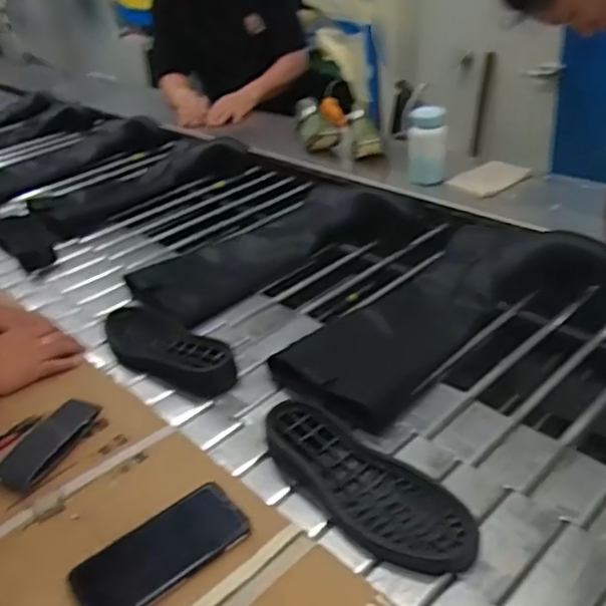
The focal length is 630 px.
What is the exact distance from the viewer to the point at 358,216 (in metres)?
1.178

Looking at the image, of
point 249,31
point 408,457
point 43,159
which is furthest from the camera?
point 249,31

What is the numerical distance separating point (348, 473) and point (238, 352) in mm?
277

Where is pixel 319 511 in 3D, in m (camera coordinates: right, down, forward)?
(0.018, 0.222, 0.670)

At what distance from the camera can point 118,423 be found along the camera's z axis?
2.481 feet

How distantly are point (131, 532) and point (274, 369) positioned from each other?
1.030 ft

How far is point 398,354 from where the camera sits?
87.1 cm

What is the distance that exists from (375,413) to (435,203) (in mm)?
567

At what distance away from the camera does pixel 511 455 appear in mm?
714

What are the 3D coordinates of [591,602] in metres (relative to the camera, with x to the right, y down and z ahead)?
(0.260, 0.270, 0.566)

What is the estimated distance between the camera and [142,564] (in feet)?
1.930

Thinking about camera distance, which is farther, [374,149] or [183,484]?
[374,149]

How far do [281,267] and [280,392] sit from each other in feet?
0.993

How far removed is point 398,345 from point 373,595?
39.0 centimetres

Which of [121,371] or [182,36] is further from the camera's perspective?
[182,36]

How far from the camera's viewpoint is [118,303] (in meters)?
1.065

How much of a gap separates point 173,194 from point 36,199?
0.321 metres

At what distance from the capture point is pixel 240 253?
3.615 ft

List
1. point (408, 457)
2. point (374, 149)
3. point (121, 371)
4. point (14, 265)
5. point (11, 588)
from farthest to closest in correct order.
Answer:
point (374, 149)
point (14, 265)
point (121, 371)
point (408, 457)
point (11, 588)

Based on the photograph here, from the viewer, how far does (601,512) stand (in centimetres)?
63.7

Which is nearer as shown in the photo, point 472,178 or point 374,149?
point 472,178

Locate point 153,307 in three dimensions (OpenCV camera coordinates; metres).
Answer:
(-0.245, 0.007, 1.025)

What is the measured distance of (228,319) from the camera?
0.994m
